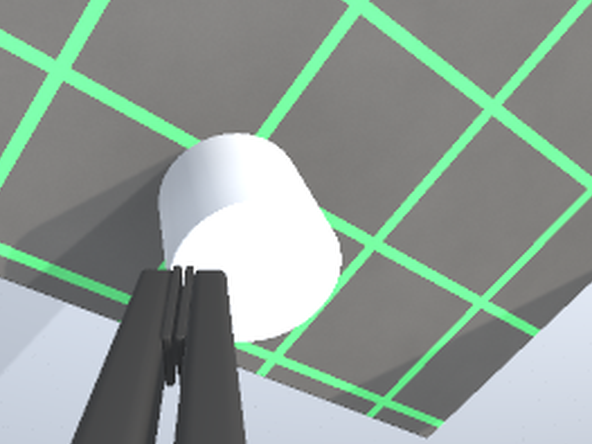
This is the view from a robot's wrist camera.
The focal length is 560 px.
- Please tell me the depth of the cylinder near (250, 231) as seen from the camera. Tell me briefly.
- The cylinder near (250, 231) sits about 133 millimetres away.
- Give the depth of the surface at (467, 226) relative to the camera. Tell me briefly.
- Depth: 204 millimetres.
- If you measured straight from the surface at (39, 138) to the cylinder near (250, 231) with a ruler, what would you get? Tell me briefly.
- I get 65 millimetres.
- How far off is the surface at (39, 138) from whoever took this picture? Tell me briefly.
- 144 millimetres, roughly.
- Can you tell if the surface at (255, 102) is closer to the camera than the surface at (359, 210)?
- Yep
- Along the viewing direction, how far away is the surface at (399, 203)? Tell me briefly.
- The depth is 191 millimetres.
